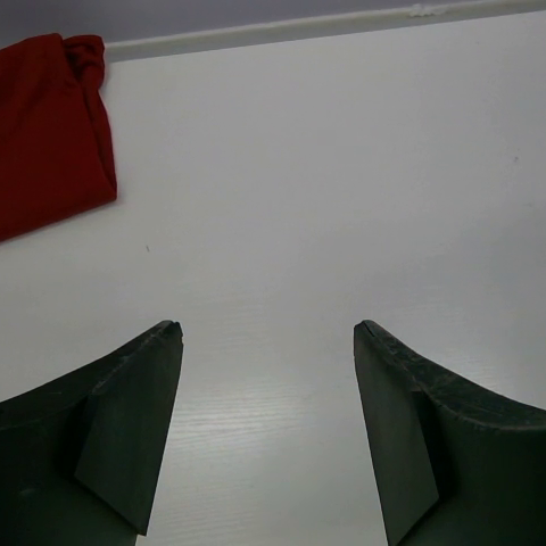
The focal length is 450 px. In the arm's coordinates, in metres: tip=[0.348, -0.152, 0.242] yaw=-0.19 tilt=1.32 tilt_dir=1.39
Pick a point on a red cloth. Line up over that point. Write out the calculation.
Red cloth: at (14, 137)
Where the gripper would land: (289, 417)
Offset right in the image ~ -0.268 m
Offset up in the image ~ 0.263 m
Image right, in the arm's axes = (cos(yaw), sin(yaw)) = (cos(-0.19), sin(-0.19)) = (0.982, -0.189)
Image up, in the arm's axes = (-sin(yaw), cos(yaw)) = (0.189, 0.982)
Move = offset right * image right + offset up * image up = -0.268 * (0.982, -0.189) + 0.263 * (0.189, 0.982) = (-0.213, 0.309) m
Target = tip + move = (0.348, -0.152) + (-0.213, 0.309) = (0.135, 0.157) m
Length of the move = sqrt((-0.213)**2 + 0.309**2) = 0.375 m
Lined up before moving (within 0.02 m)? 0.375 >= 0.02, so no
